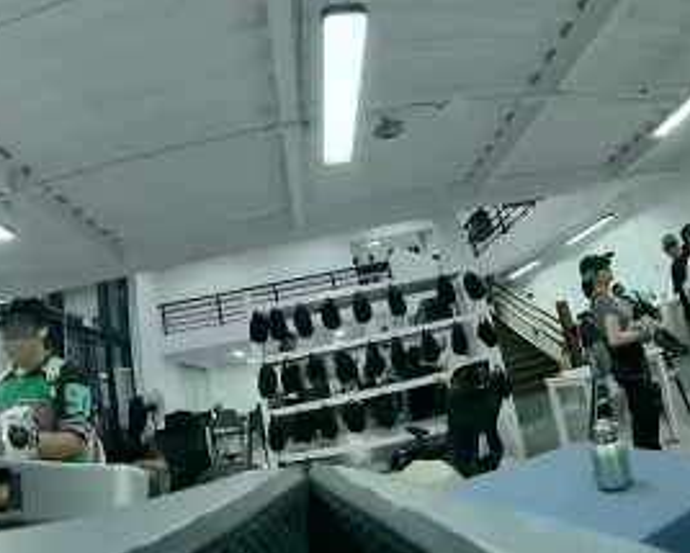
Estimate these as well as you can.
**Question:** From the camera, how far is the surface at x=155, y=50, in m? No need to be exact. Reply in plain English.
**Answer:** Approximately 1.7 meters.

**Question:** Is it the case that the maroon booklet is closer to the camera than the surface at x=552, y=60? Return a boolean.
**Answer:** I can't answer that: there isn't a maroon booklet in the photo.

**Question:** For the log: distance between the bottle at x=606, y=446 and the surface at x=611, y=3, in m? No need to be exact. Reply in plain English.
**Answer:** About 2.4 meters.

